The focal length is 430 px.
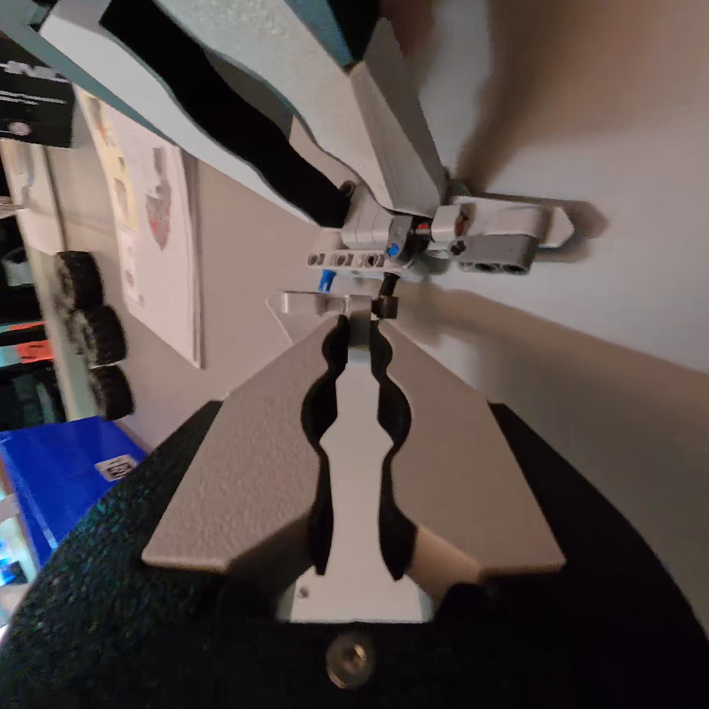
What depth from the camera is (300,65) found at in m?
0.086

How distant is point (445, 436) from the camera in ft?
0.285

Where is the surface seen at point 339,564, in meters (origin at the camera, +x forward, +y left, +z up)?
(0.239, 0.009, -0.120)

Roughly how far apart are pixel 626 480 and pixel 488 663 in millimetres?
99

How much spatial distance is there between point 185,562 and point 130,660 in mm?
15

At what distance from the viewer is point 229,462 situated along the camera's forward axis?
0.081 m

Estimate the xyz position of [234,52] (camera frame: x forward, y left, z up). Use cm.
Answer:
(8.8, 2.4, 6.1)

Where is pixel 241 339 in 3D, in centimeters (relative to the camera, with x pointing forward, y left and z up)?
(25.4, 6.7, 0.8)

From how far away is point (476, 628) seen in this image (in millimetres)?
53

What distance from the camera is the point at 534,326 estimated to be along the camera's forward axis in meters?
0.133

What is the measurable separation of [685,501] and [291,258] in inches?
6.83

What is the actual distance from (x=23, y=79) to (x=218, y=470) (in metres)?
0.372

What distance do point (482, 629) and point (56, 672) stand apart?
0.173 ft

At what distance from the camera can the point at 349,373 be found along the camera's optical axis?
19.7 centimetres

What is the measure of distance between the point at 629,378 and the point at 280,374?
95 millimetres

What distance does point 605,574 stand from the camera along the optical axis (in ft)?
0.203

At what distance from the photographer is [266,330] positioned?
0.768 ft

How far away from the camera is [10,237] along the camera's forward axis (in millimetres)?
1462
